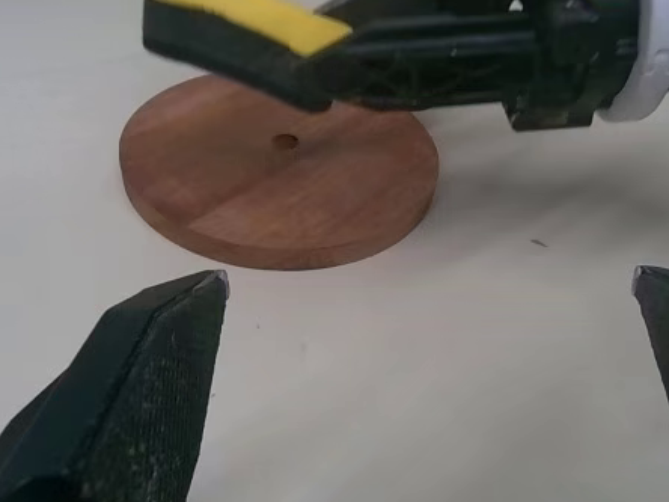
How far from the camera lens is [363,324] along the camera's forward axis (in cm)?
21.5

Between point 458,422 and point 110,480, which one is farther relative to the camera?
point 458,422

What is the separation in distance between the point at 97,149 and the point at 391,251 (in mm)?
141

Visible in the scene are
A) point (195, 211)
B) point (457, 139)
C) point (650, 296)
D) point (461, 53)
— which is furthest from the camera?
point (457, 139)

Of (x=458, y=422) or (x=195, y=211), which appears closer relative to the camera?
(x=458, y=422)

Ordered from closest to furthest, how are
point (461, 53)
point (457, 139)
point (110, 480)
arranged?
point (110, 480) → point (461, 53) → point (457, 139)

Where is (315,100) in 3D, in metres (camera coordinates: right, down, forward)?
(-0.006, -0.050, 0.197)

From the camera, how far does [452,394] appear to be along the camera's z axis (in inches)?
7.60

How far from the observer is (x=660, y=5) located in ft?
0.54

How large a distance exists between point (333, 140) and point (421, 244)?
0.218 feet

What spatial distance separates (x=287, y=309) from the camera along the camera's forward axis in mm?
218

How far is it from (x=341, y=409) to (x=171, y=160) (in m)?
0.13

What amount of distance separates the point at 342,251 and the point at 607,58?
11.5cm

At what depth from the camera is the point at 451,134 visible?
0.31 metres

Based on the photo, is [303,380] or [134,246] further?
[134,246]

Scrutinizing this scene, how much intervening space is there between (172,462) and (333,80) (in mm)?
133

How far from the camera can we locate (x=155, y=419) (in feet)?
0.24

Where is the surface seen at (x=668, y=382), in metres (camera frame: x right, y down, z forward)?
(0.052, 0.021, 0.089)

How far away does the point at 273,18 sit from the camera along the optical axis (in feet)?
0.62

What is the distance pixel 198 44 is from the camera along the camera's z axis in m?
0.20

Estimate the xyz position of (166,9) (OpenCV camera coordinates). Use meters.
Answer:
(-0.054, -0.078, 0.195)

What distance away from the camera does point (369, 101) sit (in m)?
0.19
